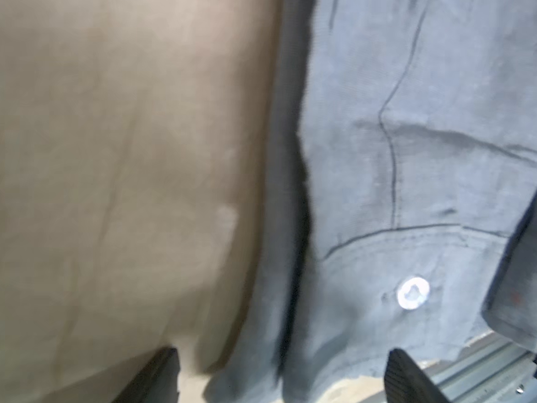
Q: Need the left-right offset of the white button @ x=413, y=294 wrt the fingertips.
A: 1.8 in right
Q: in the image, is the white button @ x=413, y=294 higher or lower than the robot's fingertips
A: higher
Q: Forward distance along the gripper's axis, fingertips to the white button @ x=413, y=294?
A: 0.7 in
